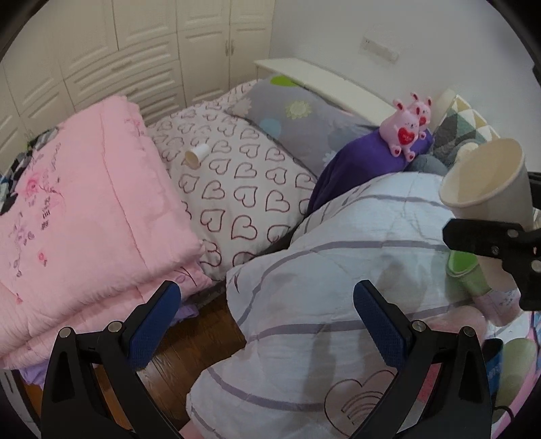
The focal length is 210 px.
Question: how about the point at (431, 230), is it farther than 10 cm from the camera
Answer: Yes

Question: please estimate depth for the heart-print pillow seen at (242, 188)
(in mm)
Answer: Around 710 mm

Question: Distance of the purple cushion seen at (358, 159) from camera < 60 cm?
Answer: Yes

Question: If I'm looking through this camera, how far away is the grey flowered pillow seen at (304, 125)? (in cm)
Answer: Around 77.8 cm

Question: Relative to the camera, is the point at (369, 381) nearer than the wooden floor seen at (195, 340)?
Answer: Yes

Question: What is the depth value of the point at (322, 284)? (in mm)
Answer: Around 144 mm

